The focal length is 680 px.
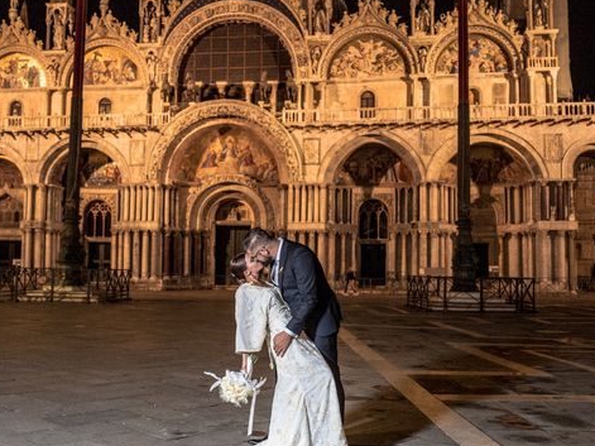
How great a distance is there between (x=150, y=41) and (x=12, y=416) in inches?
1251

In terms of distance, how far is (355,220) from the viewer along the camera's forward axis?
113 feet

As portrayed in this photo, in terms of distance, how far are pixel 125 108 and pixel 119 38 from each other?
3600 millimetres

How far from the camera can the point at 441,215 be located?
31737mm

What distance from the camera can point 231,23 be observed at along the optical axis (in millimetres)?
35303

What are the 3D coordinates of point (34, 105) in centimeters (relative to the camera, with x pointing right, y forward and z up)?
(-1406, 3618, 629)

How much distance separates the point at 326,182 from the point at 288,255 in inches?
1077

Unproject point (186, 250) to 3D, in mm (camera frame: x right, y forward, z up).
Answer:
(-5622, 34431, -1401)

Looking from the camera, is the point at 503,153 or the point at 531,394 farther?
the point at 503,153

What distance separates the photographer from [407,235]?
32.8 m

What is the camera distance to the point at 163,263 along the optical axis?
110ft

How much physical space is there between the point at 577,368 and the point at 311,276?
19.7 ft

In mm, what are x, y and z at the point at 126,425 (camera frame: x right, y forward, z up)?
(-1462, 5862, -1731)

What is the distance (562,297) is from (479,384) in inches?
898

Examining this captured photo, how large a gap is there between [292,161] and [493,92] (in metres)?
10.4

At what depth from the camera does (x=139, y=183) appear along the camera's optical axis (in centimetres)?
3349

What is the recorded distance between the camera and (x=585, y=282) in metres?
36.8

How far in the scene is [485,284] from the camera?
27.3 m

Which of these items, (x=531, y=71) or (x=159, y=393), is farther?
(x=531, y=71)

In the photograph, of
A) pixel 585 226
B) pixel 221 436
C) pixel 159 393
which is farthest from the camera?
pixel 585 226

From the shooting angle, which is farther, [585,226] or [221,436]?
[585,226]

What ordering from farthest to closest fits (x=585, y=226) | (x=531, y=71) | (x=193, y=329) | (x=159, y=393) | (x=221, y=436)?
(x=585, y=226) > (x=531, y=71) > (x=193, y=329) > (x=159, y=393) > (x=221, y=436)

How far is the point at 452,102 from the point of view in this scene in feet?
108
